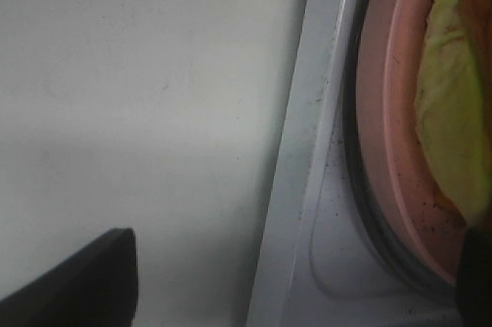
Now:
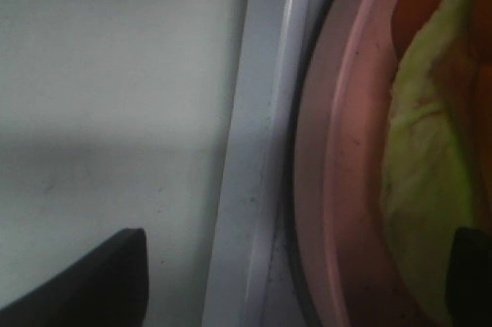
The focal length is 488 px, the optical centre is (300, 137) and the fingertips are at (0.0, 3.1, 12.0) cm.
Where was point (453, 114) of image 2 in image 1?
[472, 40]
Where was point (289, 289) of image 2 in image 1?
[343, 169]
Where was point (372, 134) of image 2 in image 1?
[409, 56]
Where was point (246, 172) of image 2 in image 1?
[312, 81]
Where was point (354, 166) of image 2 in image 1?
[396, 79]
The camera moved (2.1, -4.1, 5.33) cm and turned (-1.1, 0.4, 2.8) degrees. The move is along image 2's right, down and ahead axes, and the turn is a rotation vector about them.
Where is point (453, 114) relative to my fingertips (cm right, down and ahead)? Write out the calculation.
Same point in image 1: (472, 40)
Lens distortion: small
With the camera's turn undone = (472, 40) rotated by (1.1, -0.4, -2.8) degrees = (464, 22)
Parallax in y = 22 - 114 = -92 px
Pixels from centre = 22 - 137 = -115 px
Depth = (focal length * move down - pixels from centre * move ahead) / parallax = (488 * (-4.1) - (-115) * 5.33) / (-92) = (-2000.8 - (-612.95)) / (-92) = -1387.85 / (-92) = 15.1 cm
Right of the camera = (x - centre x) * depth / focal length = (453 - 300) * 15.1 / 488 = 4.7 cm
Down from the camera = (y - centre y) * depth / focal length = (114 - 137) * 15.1 / 488 = -0.7 cm
Offset = (right, down, depth) - fingertips = (4.7, -0.7, 15.1) - (0.0, 3.1, 12.0) = (4.7, -3.8, 3.1) cm
If I closed now, would that point be between the fingertips? no
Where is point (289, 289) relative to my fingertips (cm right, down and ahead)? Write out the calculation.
Same point in image 1: (343, 169)
Lens distortion: small
With the camera's turn undone = (343, 169) rotated by (1.1, -0.4, -2.8) degrees = (341, 158)
Parallax in y = 158 - 289 = -131 px
Pixels from centre = 158 - 137 = 21 px
Depth = (focal length * move down - pixels from centre * move ahead) / parallax = (488 * (-4.1) - 21 * 5.33) / (-131) = (-2000.8 - 111.93) / (-131) = -2112.73 / (-131) = 16.1 cm
Right of the camera = (x - centre x) * depth / focal length = (289 - 300) * 16.1 / 488 = -0.4 cm
Down from the camera = (y - centre y) * depth / focal length = (289 - 137) * 16.1 / 488 = 5.0 cm
Offset = (right, down, depth) - fingertips = (-0.4, 5.0, 16.1) - (0.0, 3.1, 12.0) = (-0.4, 1.9, 4.1) cm
If I closed now, would that point be between the fingertips? no
